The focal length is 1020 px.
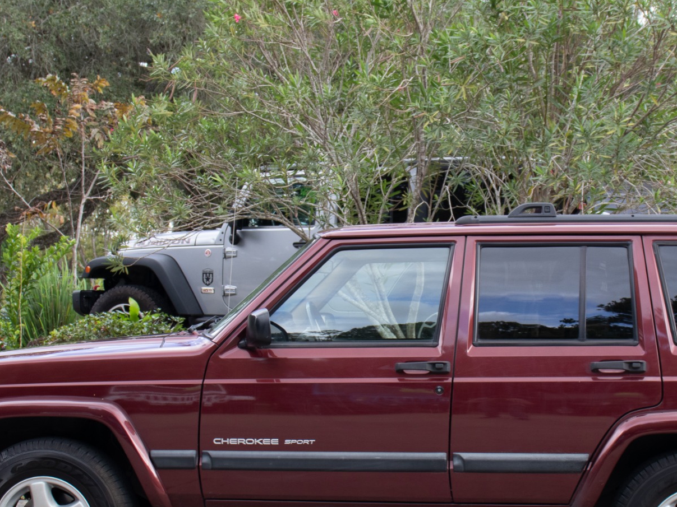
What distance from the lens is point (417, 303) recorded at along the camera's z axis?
16.1 ft

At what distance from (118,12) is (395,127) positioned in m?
13.2

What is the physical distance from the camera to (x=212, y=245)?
11.1m

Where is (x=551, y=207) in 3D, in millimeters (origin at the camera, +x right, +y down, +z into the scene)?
(1065, -232, 5045)

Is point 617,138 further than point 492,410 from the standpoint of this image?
Yes

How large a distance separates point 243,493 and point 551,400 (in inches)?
59.3

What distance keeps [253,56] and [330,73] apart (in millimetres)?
623

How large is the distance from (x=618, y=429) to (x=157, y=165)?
4.84 meters

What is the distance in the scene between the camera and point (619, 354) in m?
4.63

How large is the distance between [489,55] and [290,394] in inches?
126

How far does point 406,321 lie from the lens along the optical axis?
4867 millimetres

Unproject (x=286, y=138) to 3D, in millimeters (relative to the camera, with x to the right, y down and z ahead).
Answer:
(-397, -896, 7996)

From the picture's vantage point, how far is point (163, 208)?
8.51 metres

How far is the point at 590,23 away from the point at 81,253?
38.5 feet

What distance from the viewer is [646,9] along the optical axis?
686 cm

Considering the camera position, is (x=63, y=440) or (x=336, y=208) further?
(x=336, y=208)

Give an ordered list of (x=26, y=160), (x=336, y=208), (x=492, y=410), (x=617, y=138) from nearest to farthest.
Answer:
(x=492, y=410) < (x=617, y=138) < (x=336, y=208) < (x=26, y=160)

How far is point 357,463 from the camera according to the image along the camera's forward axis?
467 cm

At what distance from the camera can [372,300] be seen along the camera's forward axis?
195 inches

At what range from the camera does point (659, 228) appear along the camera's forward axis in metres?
4.86

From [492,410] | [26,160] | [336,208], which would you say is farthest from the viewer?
[26,160]

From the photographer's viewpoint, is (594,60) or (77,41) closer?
(594,60)

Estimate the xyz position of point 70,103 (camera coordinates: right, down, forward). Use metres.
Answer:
(-3.44, -1.93, 13.51)
